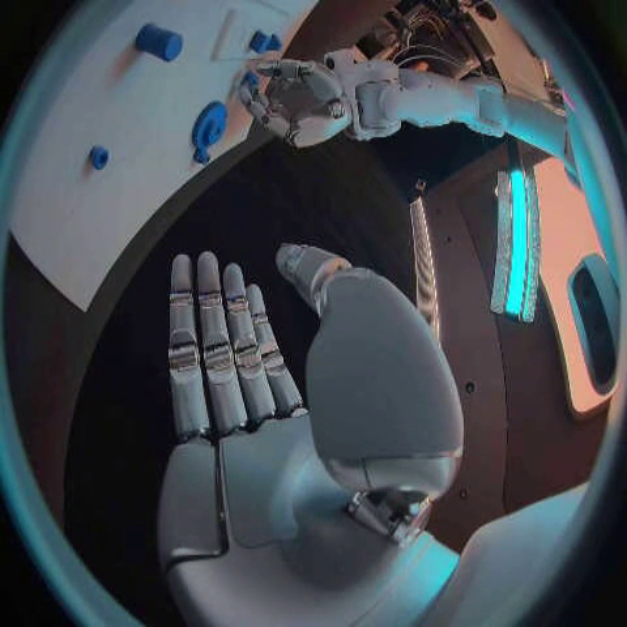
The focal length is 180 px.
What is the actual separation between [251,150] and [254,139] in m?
0.030

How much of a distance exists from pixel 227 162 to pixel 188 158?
0.188m

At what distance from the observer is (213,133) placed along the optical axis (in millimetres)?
172

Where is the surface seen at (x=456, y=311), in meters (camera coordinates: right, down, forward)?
(1.522, -0.010, 1.453)

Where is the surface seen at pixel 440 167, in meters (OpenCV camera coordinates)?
(1.932, -1.707, 1.829)

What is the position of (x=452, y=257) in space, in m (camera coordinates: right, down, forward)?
(1.673, -0.513, 1.624)

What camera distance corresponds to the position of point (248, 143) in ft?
1.203

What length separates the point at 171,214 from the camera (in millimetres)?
230

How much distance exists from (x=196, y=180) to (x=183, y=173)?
0.278 feet

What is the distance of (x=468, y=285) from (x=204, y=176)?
7.138 feet

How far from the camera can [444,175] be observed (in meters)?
1.872

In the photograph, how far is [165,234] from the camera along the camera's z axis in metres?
0.239

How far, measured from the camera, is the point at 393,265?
1.469 m

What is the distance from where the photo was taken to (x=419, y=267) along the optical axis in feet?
6.642

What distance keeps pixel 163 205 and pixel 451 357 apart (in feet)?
6.731

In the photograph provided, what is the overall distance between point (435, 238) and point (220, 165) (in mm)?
2493

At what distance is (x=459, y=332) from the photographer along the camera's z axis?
137.7cm

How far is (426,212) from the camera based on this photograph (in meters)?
2.104
